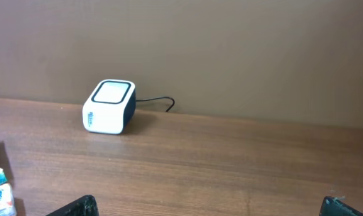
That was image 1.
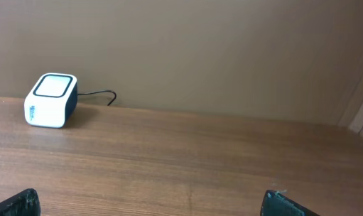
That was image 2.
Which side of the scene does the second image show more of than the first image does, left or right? Right
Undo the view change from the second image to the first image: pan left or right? Right
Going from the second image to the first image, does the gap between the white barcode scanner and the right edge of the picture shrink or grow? Shrink
